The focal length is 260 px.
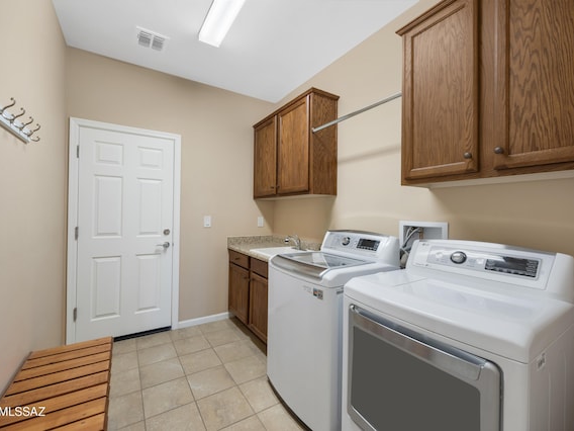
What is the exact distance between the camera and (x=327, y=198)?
2570mm

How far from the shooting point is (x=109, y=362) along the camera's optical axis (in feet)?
4.42

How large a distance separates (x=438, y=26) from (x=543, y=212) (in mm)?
1053

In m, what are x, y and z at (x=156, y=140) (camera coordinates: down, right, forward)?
(-0.77, -1.35, 2.66)

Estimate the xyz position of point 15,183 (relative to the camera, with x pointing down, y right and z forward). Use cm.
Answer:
(-15, -128, 121)

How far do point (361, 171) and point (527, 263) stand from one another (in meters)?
1.30

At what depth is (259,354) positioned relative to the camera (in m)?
2.34

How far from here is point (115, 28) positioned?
81.8 inches

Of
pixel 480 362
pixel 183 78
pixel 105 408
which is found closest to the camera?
pixel 480 362

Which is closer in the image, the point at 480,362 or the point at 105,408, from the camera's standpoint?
the point at 480,362

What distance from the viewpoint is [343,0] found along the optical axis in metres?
1.79

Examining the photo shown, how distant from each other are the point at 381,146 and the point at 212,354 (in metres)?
2.28

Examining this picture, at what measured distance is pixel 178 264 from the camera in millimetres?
2780

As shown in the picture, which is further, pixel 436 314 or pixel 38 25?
pixel 38 25

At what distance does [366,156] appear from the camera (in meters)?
2.16

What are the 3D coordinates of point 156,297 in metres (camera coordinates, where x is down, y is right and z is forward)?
(0.86, -1.37, 2.69)

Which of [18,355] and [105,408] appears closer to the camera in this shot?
[105,408]

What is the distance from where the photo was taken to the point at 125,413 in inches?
64.3

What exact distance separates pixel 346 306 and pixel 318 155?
148 centimetres

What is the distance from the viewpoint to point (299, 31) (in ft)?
6.90

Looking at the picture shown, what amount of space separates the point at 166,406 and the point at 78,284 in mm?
1415

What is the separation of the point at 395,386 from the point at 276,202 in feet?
8.60

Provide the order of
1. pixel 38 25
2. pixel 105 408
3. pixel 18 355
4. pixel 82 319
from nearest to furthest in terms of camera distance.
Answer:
pixel 105 408 → pixel 18 355 → pixel 38 25 → pixel 82 319
